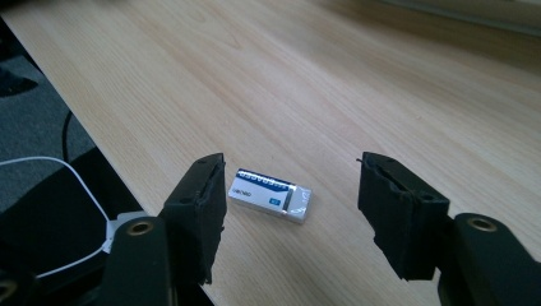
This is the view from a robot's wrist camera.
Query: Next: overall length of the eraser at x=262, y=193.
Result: 4.3 cm
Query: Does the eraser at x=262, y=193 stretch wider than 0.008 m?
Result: yes
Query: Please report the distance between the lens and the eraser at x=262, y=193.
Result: 15.2 cm
